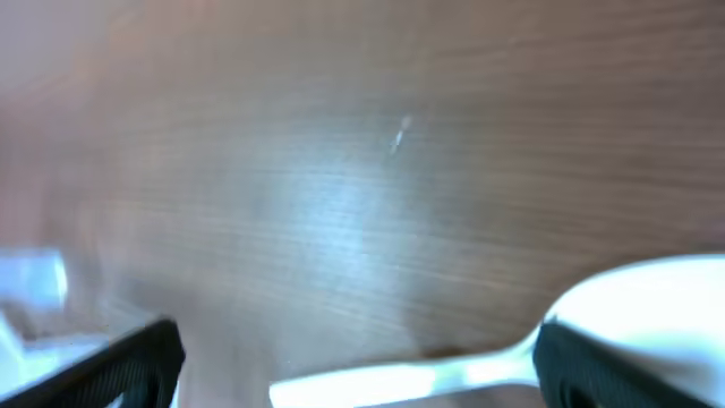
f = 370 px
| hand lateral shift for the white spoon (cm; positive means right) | +6.7 |
